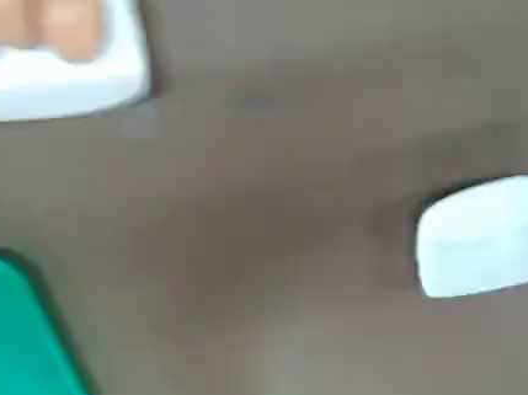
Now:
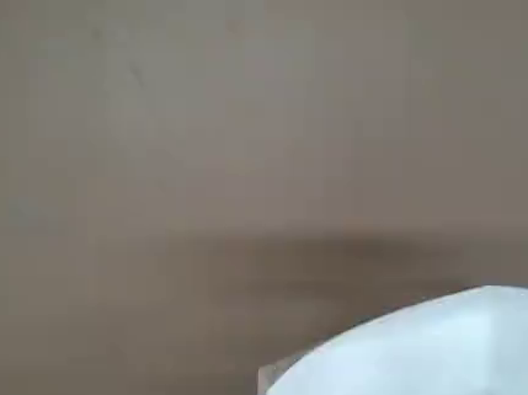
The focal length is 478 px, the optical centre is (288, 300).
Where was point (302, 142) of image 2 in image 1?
[428, 24]
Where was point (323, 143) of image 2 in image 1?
[441, 23]
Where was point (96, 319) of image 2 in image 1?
[306, 161]
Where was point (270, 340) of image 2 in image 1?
[410, 156]
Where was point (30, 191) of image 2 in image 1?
[263, 86]
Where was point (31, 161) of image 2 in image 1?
[263, 67]
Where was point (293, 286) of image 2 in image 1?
[424, 119]
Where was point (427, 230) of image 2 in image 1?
[505, 69]
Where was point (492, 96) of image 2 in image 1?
out of view
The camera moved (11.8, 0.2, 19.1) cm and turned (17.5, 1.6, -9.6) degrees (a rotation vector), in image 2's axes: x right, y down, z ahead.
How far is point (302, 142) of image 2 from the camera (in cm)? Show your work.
Same point in image 1: (428, 24)
Lens distortion: small
Corrected for the turn = (428, 24) rotated by (-17.5, -1.6, 9.6) degrees = (427, 217)
Shift in x = 427 - 302 = 125 px
Pixels from centre = 427 - 288 = 139 px
Depth = (focal length × move right - pixels from centre × move ahead) / shift = (478 × 11.8 - 139 × 19.1) / 125 = (5640.4 - 2654.9) / 125 = 2985.5 / 125 = 23.9 cm
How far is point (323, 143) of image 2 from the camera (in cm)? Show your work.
Same point in image 1: (441, 23)
Lens distortion: small
Corrected for the turn = (441, 23) rotated by (-17.5, -1.6, 9.6) degrees = (439, 218)
Shift in x = 439 - 323 = 116 px
Pixels from centre = 439 - 288 = 151 px
Depth = (focal length × move right - pixels from centre × move ahead) / shift = (478 × 11.8 - 151 × 19.1) / 116 = (5640.4 - 2884.1) / 116 = 2756.3 / 116 = 23.8 cm
